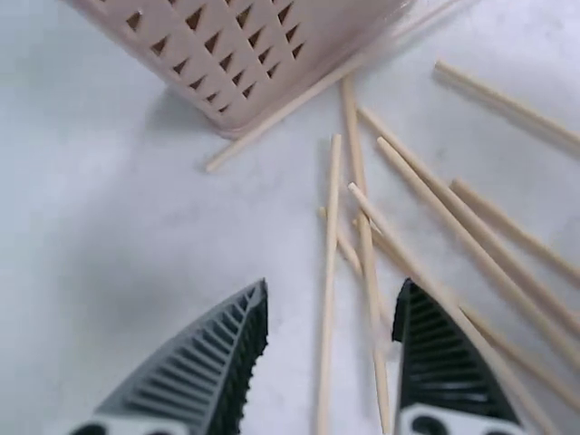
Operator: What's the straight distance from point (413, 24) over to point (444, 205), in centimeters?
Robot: approximately 10.1 cm
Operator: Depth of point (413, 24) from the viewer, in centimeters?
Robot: approximately 22.5 cm
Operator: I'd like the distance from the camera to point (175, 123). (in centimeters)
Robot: approximately 24.8 cm
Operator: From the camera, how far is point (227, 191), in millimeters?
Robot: approximately 236 mm
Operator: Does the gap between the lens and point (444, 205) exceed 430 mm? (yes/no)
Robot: no
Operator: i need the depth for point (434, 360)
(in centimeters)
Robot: approximately 9.1 cm
